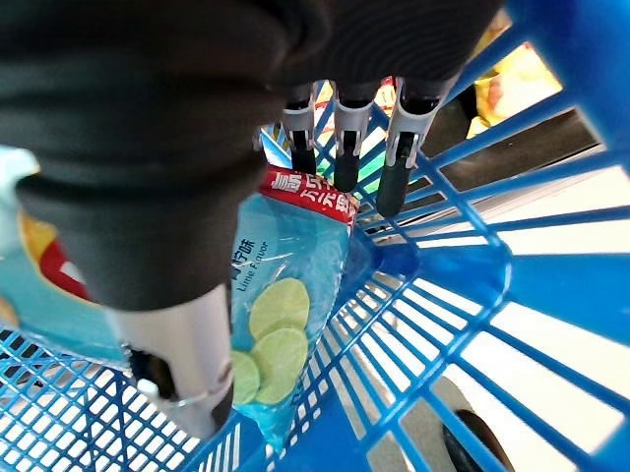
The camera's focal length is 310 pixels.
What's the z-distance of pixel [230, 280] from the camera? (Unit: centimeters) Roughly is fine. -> 7cm.
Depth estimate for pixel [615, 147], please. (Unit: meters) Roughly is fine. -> 0.09m.
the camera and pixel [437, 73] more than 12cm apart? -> Nope.
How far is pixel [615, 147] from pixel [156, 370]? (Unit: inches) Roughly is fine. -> 5in.
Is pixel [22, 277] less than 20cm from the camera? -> Yep.
